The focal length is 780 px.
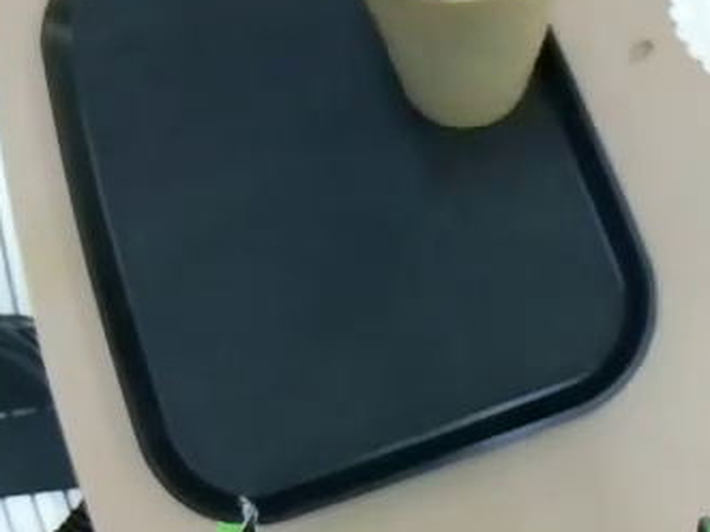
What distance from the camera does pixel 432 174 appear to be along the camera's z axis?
1.255ft

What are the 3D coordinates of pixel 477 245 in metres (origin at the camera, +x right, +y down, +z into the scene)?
(0.059, -0.010, 0.373)

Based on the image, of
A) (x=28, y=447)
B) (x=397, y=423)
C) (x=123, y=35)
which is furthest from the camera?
(x=28, y=447)

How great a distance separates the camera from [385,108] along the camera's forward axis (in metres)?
0.392

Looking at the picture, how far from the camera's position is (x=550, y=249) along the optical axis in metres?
0.367

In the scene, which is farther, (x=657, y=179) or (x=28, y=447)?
(x=28, y=447)

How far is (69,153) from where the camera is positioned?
1.320ft

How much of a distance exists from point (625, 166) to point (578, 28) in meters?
0.079

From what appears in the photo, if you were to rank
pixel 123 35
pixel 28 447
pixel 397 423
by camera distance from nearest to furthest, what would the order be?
pixel 397 423 < pixel 123 35 < pixel 28 447

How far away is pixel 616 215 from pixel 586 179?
0.081ft

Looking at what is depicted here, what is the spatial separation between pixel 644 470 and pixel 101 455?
276 mm

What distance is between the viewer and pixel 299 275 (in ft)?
1.261

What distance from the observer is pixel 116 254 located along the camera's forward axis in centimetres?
40.1

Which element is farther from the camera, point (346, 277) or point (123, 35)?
point (123, 35)

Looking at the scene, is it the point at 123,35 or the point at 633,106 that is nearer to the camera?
the point at 633,106

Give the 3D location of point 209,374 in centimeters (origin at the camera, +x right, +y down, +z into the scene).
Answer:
(-7.4, 5.3, 38.3)

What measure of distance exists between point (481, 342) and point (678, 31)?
0.651ft

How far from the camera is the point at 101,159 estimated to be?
41.1cm

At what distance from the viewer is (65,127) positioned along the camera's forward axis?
40.7 centimetres

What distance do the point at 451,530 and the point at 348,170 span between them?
184mm

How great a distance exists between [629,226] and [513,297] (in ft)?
0.214

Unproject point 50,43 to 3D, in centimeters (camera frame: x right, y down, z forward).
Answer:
(-17.8, -12.8, 41.7)

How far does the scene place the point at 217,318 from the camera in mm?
387
